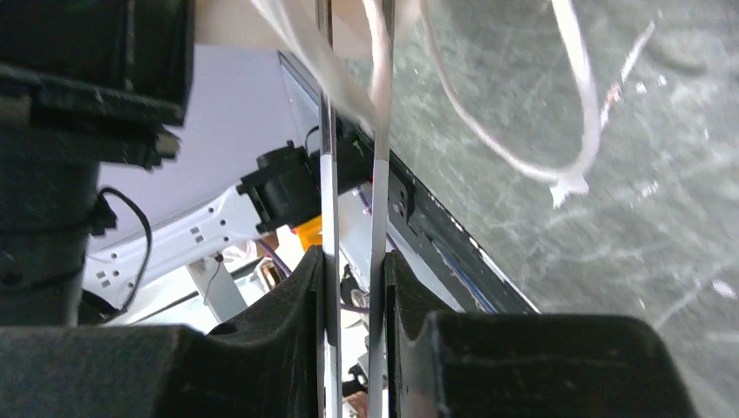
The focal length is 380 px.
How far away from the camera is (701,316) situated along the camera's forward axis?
18.0 centimetres

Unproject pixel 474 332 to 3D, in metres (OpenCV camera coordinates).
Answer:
(0.009, 0.011, 0.033)

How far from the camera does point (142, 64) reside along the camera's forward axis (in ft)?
0.495

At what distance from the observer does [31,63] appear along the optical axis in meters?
0.131

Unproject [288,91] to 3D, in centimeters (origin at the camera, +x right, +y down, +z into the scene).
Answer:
(-16.3, -21.6, 69.9)

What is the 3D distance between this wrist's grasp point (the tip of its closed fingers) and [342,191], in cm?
31.6

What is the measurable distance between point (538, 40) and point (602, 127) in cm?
5.5

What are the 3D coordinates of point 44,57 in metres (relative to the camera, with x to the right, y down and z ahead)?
(-0.118, -0.053, 0.134)

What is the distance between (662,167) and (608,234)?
2.12 inches

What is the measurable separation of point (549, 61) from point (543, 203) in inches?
3.56

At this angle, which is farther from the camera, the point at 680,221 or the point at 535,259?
the point at 535,259

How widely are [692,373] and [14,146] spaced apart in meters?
0.317

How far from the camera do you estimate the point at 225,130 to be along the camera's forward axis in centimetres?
67.7

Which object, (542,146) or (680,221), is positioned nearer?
(680,221)

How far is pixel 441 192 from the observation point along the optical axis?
359mm

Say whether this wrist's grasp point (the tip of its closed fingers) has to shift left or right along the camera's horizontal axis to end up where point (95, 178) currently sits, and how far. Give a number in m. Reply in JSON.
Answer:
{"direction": "left", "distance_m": 0.114}

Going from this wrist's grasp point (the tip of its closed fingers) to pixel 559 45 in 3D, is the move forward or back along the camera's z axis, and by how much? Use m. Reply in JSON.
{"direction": "forward", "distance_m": 0.033}

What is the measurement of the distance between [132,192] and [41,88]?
60.1 centimetres

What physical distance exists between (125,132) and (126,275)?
307mm

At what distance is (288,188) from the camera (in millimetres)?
407

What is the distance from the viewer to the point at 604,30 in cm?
16.0

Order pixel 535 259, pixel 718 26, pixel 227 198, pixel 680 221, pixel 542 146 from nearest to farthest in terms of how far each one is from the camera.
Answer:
pixel 718 26 < pixel 680 221 < pixel 542 146 < pixel 535 259 < pixel 227 198

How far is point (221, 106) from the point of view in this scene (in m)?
0.647

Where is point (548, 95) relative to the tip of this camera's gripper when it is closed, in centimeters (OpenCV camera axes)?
(9.8, -7.9, 5.2)

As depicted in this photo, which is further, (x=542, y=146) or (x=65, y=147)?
(x=542, y=146)

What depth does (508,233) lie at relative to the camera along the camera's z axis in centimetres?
29.2

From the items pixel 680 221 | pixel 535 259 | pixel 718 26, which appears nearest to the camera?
pixel 718 26
